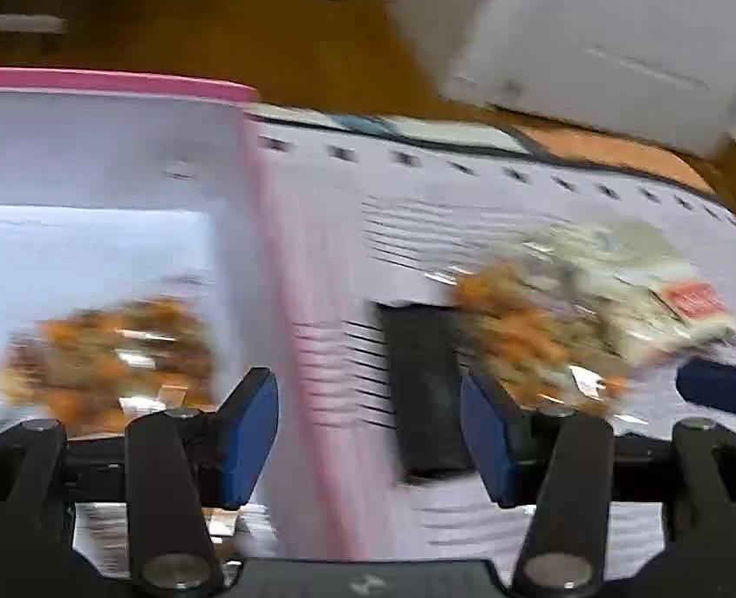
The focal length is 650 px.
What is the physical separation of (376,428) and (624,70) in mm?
1409

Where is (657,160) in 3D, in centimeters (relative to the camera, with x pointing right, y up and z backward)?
(33.9, 15.5, -69.6)

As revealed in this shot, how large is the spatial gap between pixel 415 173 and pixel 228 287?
0.670 feet

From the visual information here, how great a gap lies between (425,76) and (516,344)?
1232mm

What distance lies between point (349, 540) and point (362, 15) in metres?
1.583

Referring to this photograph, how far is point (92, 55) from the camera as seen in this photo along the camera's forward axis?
1.137 m

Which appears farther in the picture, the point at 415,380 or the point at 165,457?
the point at 415,380

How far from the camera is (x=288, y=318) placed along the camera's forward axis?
28.1 cm

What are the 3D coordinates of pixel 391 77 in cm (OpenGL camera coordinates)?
(5.4, 50.8, -143.7)

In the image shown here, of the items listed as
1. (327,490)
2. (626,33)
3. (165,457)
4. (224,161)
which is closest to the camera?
(165,457)

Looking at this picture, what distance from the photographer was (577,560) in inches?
2.57

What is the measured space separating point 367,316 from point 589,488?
1.100ft

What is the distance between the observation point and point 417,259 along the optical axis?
18.17 inches

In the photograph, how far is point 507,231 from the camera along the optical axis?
51.3 cm

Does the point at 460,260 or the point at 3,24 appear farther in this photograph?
the point at 3,24

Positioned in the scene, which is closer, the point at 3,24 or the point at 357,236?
the point at 357,236

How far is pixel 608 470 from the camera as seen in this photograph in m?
0.085

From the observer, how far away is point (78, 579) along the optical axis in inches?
2.28

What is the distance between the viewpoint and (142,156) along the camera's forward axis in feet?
1.234

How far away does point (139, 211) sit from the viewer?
1.342ft

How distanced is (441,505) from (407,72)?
1.299m

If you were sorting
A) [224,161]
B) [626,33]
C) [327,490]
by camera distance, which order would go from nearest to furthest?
[327,490]
[224,161]
[626,33]

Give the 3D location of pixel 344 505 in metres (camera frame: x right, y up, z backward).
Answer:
(-0.008, -0.076, -0.231)
